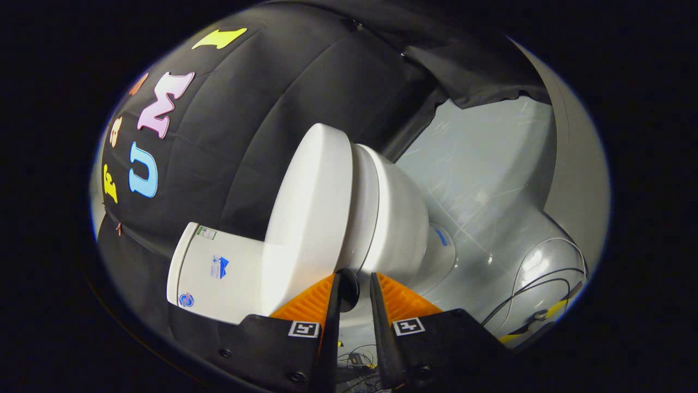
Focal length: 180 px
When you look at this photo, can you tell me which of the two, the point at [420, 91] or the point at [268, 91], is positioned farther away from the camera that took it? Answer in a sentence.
Between the point at [420, 91] and the point at [268, 91], the object deeper in the scene is the point at [420, 91].
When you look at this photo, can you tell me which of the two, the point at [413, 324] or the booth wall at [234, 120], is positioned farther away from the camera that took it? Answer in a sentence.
Between the point at [413, 324] and the booth wall at [234, 120], the object deeper in the scene is the booth wall at [234, 120].
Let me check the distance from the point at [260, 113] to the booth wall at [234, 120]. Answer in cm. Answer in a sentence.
The real-world distance between the point at [260, 113] and the booth wall at [234, 120] is approximately 12.1 cm.
